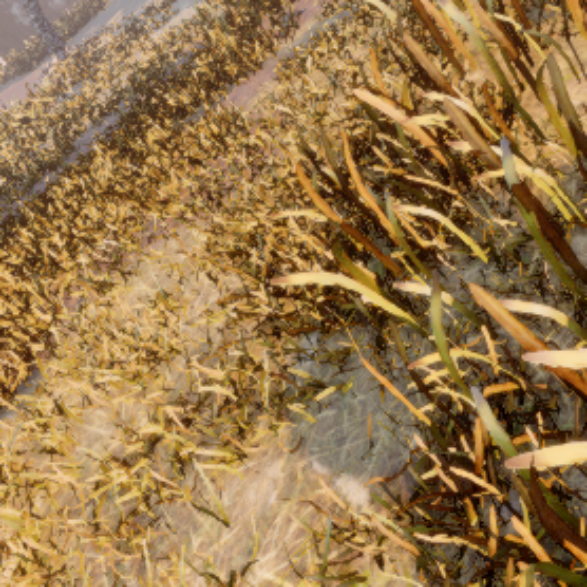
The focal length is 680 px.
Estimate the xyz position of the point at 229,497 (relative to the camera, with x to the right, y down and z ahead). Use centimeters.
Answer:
(-36, 130, 484)

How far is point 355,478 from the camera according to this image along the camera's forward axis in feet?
13.3

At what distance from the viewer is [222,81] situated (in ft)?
39.6

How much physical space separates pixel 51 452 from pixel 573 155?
17.2 ft

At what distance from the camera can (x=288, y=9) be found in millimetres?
12872

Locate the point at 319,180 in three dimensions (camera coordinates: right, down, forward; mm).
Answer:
(257, -1023, 6025)

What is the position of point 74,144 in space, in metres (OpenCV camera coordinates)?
(-4.82, -3.51, 16.50)

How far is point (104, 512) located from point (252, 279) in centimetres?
205

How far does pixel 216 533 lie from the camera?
15.5ft

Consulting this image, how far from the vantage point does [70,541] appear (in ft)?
19.3

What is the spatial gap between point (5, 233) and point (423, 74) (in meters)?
9.26

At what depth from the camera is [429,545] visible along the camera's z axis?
338 cm

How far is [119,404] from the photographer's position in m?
6.81

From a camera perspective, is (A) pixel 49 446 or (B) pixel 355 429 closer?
(B) pixel 355 429

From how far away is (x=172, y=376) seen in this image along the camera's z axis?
645cm

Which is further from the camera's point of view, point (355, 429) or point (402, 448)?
point (355, 429)

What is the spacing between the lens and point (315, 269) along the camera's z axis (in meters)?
5.41

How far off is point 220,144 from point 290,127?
55.0 inches

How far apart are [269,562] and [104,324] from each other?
454 centimetres

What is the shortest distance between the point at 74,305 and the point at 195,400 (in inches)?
143

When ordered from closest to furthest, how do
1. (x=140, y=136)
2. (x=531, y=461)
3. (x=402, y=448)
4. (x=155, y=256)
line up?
1. (x=531, y=461)
2. (x=402, y=448)
3. (x=155, y=256)
4. (x=140, y=136)

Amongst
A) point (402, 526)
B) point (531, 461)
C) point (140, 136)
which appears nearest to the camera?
point (531, 461)

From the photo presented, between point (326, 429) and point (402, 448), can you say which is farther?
point (326, 429)
